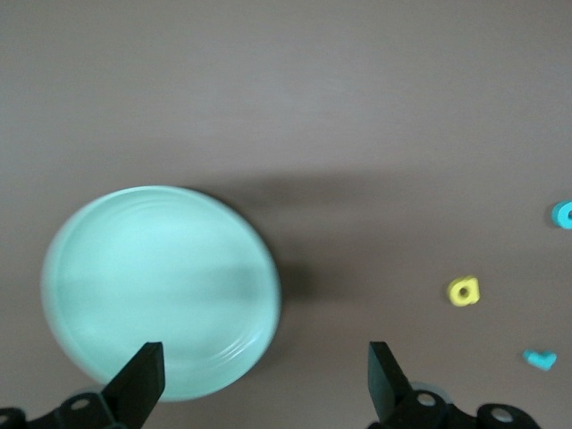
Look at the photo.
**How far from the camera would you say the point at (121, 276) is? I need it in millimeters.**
Around 317 mm.

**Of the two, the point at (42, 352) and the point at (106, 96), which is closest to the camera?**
The point at (106, 96).

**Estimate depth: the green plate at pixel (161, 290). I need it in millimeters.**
Around 321 mm.

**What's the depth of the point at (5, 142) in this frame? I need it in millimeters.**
Around 300 mm.

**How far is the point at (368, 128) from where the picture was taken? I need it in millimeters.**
Around 299 mm.

